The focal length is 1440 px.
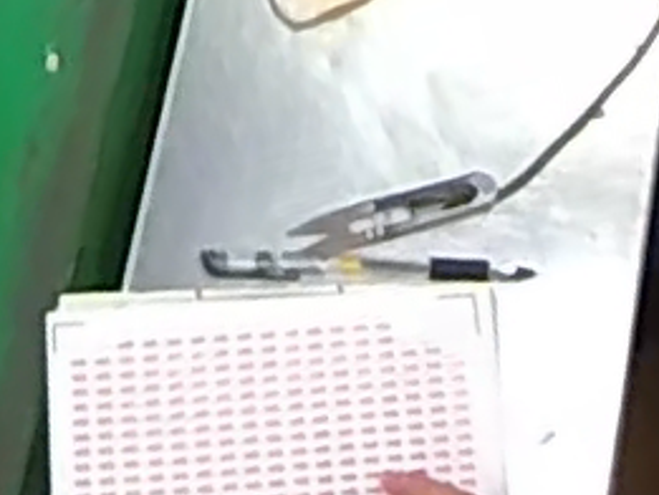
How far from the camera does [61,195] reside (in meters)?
0.721

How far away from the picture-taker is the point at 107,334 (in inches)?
27.04

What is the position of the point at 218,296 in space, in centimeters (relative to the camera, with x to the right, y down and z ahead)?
(-5.4, 2.4, 69.9)

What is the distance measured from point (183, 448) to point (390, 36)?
9.15 inches

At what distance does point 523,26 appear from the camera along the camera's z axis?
73.5 centimetres

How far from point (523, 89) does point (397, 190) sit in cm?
8.4

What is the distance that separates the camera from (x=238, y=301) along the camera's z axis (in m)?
0.698

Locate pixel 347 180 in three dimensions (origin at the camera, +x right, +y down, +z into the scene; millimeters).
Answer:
(9, -33, 718)

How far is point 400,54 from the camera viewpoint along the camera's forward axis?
0.734 metres

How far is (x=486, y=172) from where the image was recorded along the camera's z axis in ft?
2.351

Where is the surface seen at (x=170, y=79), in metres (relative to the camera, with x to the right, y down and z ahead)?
(-0.081, -0.085, 0.731)

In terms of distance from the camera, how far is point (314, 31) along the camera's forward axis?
0.733 m

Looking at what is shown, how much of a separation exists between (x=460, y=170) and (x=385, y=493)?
0.543 ft

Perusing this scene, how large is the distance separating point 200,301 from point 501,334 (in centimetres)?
14.6

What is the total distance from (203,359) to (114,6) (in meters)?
0.192

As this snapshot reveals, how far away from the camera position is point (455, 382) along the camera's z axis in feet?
2.242

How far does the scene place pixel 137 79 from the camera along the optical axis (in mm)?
732

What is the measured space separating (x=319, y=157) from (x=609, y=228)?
148 mm
